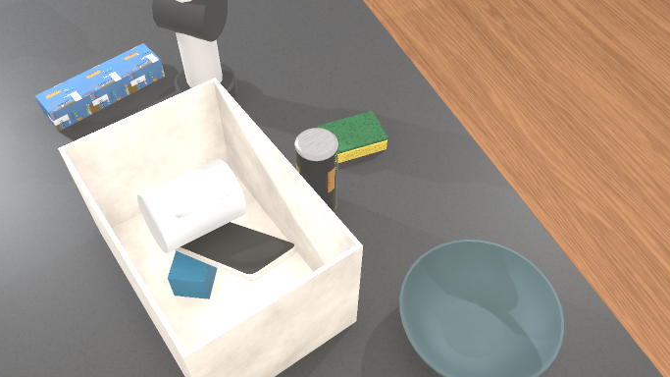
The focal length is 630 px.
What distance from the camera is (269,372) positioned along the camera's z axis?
0.703 m

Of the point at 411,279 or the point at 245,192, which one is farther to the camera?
the point at 245,192

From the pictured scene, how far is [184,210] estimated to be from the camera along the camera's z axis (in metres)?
0.687

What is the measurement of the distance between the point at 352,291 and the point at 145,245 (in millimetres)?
299

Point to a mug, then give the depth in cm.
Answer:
[182, 205], 71.3 cm

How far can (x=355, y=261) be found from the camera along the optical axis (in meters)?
0.644

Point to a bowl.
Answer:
(481, 314)

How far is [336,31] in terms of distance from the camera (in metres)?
1.096

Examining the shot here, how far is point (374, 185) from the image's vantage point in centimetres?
89.1

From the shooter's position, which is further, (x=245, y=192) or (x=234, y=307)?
(x=245, y=192)

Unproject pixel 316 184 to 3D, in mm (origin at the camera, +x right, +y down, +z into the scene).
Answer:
(-23, -6, 784)

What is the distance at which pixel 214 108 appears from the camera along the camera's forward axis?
31.63 inches

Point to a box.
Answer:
(100, 86)

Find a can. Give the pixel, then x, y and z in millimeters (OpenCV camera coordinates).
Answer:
(319, 162), at (-19, -31, 751)

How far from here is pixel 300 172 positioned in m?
0.780

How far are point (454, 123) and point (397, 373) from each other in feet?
1.346

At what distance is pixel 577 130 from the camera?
2205 millimetres

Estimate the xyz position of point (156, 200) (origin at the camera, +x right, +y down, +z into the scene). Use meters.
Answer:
(-0.201, 0.014, 0.708)

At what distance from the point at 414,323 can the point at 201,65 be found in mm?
476

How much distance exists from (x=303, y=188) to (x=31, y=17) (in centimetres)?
72.8

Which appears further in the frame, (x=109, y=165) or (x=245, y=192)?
(x=245, y=192)
